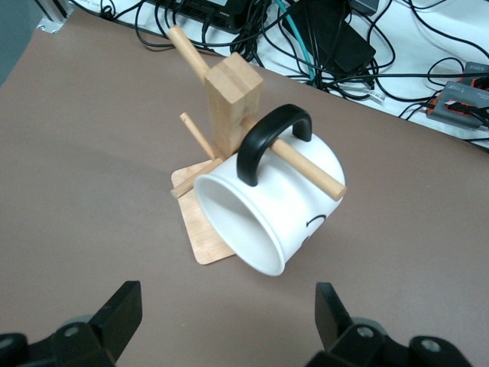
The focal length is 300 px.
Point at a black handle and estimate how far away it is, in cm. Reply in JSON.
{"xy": [286, 116], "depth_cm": 18.3}
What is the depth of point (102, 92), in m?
0.54
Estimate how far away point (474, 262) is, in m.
0.49
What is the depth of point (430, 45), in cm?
61.1
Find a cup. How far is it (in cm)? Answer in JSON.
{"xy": [265, 218], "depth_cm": 18.8}
